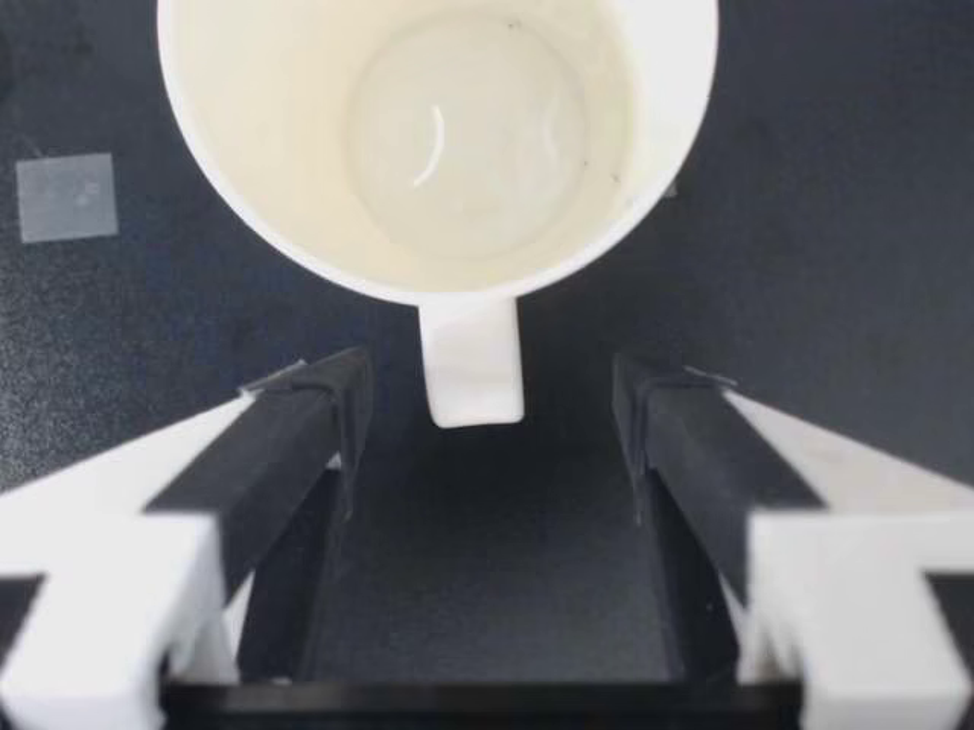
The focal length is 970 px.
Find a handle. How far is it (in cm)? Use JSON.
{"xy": [472, 342], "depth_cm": 15.0}
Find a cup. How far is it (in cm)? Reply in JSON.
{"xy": [271, 82], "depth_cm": 17.2}
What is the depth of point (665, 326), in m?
0.223
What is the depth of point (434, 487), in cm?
22.5
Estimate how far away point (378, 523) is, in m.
0.226
